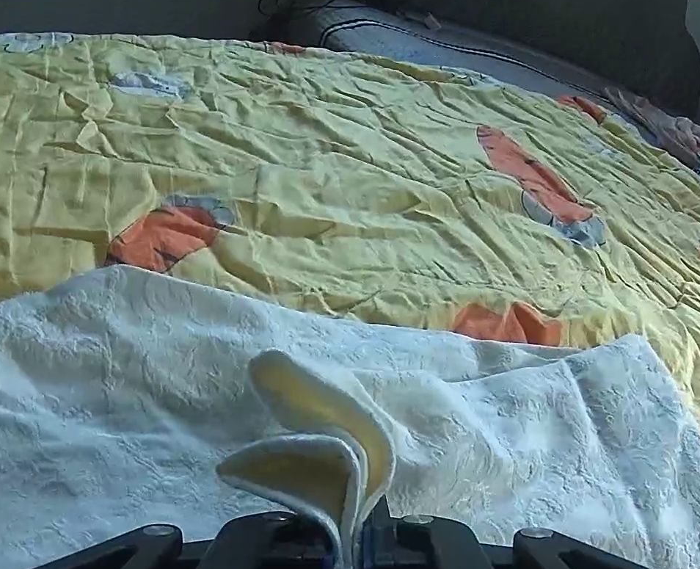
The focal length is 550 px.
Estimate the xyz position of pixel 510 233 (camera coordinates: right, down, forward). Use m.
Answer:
(0.117, -0.039, 0.392)

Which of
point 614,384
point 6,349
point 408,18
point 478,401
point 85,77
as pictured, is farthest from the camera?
point 408,18

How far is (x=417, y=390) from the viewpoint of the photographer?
7.96 inches

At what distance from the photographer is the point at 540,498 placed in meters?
0.202

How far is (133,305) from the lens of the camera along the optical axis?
20.8cm

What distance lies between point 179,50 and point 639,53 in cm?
176.4

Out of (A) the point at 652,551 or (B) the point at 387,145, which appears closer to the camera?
(A) the point at 652,551

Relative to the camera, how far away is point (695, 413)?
0.295 m

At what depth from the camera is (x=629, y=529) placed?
0.674ft

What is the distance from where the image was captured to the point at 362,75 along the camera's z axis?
61.9 centimetres

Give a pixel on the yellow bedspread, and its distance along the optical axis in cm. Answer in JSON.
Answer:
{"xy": [349, 182], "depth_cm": 37.5}

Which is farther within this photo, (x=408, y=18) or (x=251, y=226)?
(x=408, y=18)

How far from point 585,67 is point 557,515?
1816 millimetres

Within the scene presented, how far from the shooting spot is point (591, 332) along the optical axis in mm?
314

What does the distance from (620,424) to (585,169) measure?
42.8cm

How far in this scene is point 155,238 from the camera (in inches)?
10.66

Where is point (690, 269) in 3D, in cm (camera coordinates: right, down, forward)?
(34.8, -2.7, 48.6)

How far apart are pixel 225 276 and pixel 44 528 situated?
0.495 feet
